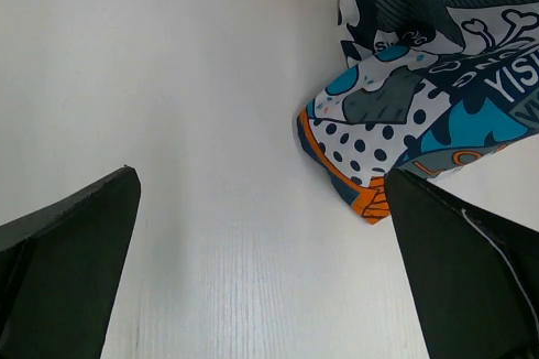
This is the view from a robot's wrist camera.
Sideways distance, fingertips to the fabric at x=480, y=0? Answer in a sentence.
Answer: The TCP must translate sideways to align with the fabric at x=480, y=0, by 15.0 cm to the right.
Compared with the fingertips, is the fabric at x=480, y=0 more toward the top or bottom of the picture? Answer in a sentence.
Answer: The fabric at x=480, y=0 is nearer the top of the picture than the fingertips.
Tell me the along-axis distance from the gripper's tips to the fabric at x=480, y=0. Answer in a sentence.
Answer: For the fingertips to be even with the fabric at x=480, y=0, the arm must advance 18.4 cm.
